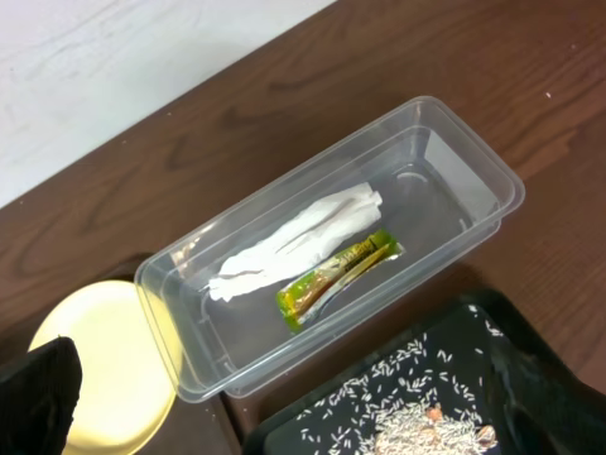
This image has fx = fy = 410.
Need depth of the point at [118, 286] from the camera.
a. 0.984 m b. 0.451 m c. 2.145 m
b.
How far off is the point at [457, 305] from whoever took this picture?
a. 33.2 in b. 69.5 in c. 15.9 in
c.
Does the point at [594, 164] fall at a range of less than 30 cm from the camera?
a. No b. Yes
a.
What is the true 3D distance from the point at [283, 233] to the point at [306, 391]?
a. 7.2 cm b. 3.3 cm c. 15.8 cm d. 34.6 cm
c.
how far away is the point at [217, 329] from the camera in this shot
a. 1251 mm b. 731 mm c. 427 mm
c.
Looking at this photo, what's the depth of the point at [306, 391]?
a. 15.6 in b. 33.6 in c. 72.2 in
a.
